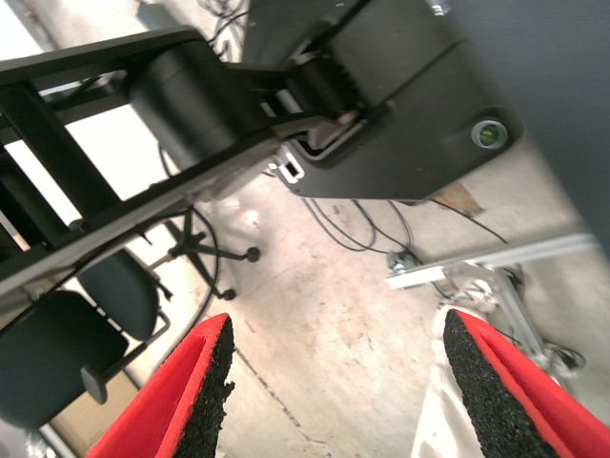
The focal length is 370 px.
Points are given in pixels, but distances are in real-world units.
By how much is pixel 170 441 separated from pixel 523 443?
0.198ft

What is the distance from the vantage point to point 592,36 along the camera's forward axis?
114 millimetres

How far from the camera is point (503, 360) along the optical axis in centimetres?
7.6

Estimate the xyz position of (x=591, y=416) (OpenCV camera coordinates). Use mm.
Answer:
(49, 31, 62)

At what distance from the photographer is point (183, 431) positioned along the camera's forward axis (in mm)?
60

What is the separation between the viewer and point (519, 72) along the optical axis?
131mm

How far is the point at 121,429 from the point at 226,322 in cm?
3.4

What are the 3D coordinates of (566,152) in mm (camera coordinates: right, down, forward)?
(96, -31, 135)

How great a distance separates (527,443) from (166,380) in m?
0.067

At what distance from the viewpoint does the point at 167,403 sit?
0.069m

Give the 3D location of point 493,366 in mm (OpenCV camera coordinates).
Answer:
(38, 26, 74)

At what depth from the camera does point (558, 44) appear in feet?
0.397

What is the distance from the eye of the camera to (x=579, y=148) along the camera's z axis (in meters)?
0.132

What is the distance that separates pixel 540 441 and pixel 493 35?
0.130 metres

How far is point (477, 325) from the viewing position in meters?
0.085

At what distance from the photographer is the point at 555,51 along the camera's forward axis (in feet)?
0.401
